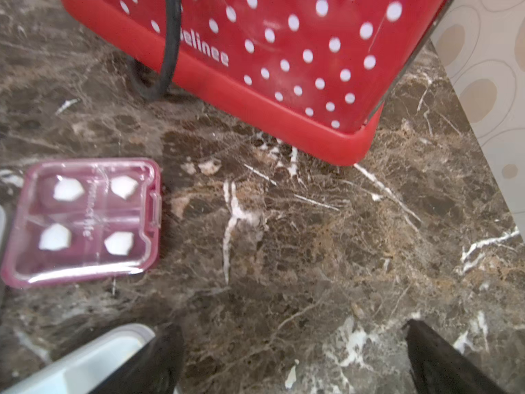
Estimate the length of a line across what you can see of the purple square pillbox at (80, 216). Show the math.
Actual size ≈ 7.0 cm
Opposite edges: (79, 158), (82, 280)
Apparent size = sqrt((82 - 79)^2 + (280 - 158)^2) = 122 px
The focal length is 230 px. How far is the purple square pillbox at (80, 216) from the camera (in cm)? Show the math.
Depth = focal length * actual size / apparent size = 230 * 7.0 / 122 = 13.2 cm
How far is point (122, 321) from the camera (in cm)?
13.4
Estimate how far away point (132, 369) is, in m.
0.07
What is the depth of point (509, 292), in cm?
20.9
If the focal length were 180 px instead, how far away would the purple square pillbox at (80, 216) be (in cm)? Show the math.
Depth = focal length * actual size / apparent size = 180 * 7.0 / 122 = 10.3 cm
